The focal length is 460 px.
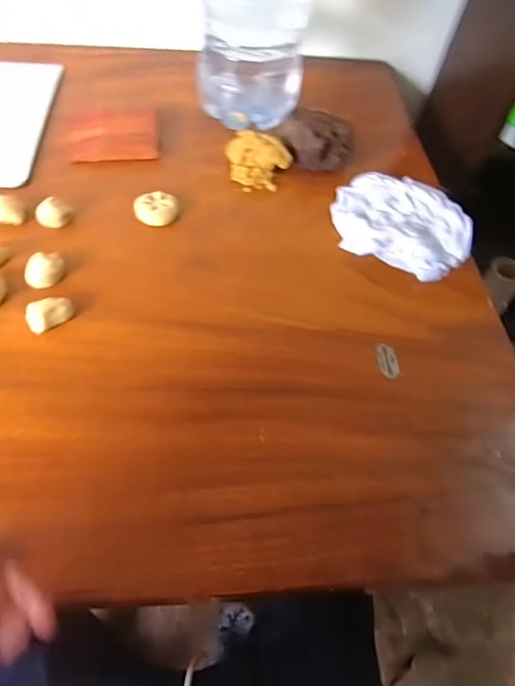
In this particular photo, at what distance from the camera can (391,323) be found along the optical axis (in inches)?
21.76

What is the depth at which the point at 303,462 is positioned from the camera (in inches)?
17.59

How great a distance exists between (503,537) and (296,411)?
0.218m

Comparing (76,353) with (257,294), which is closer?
(76,353)

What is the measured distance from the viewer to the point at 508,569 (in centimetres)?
42.9

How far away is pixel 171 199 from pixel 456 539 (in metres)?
0.506

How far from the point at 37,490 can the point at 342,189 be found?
1.774ft

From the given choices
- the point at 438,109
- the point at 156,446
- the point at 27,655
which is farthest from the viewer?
the point at 438,109

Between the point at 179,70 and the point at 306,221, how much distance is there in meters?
0.443

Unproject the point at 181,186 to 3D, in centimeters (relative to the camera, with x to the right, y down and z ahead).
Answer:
(-11.0, -22.6, 65.2)

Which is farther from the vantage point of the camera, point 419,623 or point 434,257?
point 419,623

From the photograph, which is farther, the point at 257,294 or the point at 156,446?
the point at 257,294

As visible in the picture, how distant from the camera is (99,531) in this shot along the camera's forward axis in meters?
0.408

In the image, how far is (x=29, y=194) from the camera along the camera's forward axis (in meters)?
0.604

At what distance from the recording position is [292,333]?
54.8cm

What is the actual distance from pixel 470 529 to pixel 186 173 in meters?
0.561

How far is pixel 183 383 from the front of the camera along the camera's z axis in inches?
19.35

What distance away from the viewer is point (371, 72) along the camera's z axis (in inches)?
34.90

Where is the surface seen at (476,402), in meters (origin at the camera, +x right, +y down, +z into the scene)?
(0.231, 0.062, 0.506)

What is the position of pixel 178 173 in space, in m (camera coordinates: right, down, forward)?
(-0.117, -0.250, 0.665)

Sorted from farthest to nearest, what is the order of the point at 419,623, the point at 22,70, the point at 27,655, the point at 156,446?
the point at 419,623 > the point at 22,70 > the point at 27,655 > the point at 156,446

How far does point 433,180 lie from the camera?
2.375ft

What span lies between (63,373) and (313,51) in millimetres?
774
